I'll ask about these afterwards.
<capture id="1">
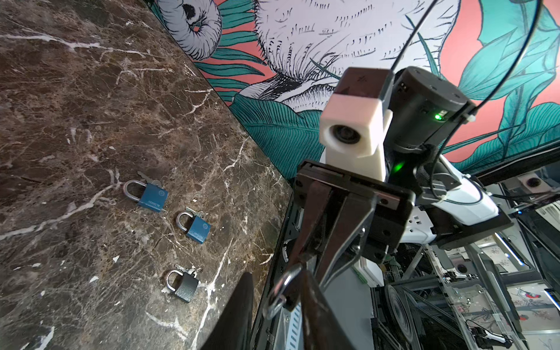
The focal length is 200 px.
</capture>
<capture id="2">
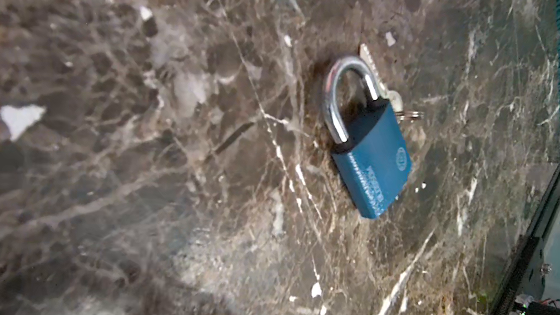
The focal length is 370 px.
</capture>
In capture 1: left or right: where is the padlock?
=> left
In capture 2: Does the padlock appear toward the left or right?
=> right
